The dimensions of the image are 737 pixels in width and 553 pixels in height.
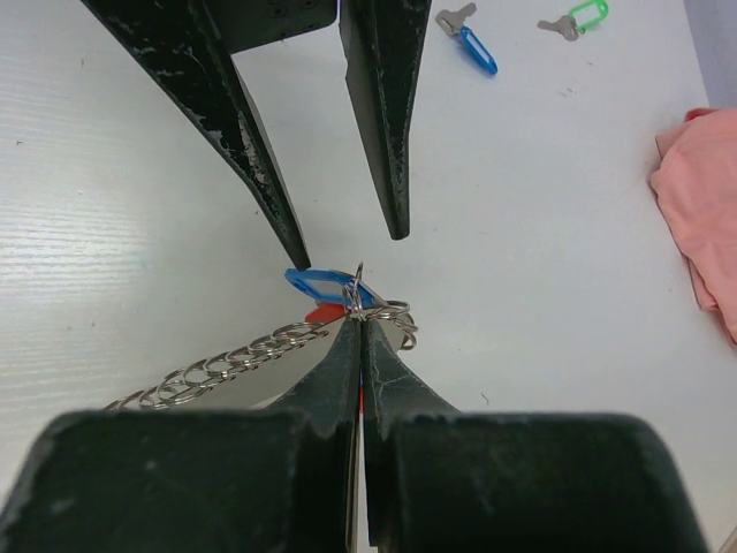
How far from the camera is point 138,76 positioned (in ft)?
0.84

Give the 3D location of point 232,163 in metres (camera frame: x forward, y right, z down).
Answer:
(0.118, -0.036, -0.030)

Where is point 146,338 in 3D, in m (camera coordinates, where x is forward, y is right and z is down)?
(0.231, -0.115, 0.031)

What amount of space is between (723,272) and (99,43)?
54.1 centimetres

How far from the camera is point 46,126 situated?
233 millimetres

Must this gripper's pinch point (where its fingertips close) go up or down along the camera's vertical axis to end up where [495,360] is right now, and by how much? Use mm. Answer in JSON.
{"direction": "down", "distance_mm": 42}

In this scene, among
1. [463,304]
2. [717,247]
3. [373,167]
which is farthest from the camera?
[717,247]

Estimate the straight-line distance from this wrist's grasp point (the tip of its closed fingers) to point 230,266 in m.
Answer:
0.13

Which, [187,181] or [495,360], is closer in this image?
[187,181]

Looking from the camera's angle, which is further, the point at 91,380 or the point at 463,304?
the point at 463,304

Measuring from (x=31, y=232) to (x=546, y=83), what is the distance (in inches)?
16.22

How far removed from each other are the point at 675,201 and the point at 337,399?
47.4 cm

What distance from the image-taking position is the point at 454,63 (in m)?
0.37

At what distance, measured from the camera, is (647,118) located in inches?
18.42

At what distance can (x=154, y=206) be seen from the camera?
246 millimetres

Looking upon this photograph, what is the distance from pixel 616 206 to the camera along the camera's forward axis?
1.361 ft

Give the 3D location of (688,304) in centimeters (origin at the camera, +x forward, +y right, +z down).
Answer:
(42.9, 30.8, 2.6)

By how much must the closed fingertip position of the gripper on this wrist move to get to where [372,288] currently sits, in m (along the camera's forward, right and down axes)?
(0.142, 0.005, -0.010)

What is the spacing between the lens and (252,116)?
113mm

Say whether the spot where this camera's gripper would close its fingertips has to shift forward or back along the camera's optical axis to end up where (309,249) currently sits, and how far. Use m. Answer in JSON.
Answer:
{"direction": "forward", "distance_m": 0.129}

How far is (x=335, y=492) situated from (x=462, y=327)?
268 millimetres

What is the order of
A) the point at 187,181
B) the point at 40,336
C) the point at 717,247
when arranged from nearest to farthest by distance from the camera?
1. the point at 40,336
2. the point at 187,181
3. the point at 717,247

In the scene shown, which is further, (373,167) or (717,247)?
(717,247)

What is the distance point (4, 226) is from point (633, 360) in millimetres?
447

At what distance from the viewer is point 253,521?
3.0 centimetres

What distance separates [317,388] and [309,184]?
0.712 feet

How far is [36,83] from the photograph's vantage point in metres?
0.23
